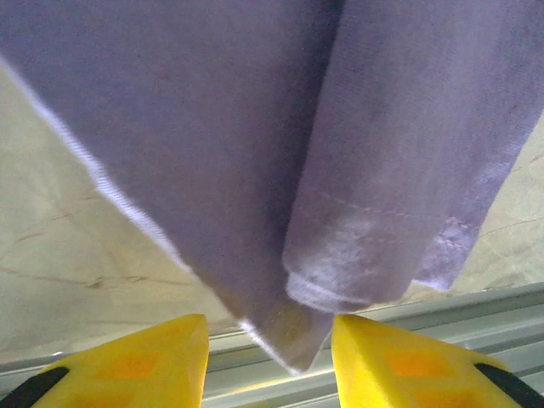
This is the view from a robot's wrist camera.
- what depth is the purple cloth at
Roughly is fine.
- 8 cm
